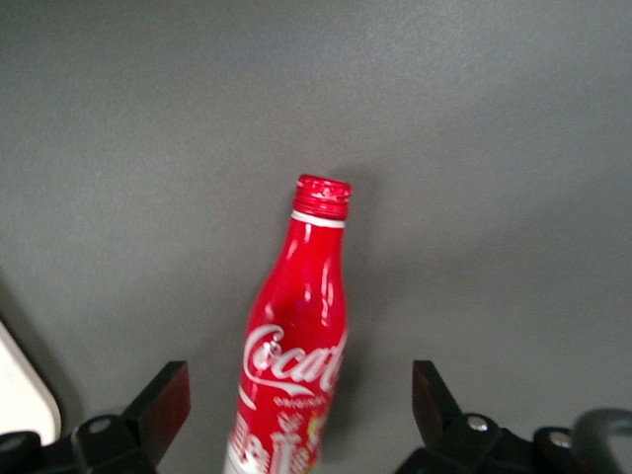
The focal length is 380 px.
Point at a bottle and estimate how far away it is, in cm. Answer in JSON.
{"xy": [297, 325], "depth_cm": 17.5}
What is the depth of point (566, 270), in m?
0.217
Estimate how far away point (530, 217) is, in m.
0.212
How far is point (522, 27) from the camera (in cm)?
19.6
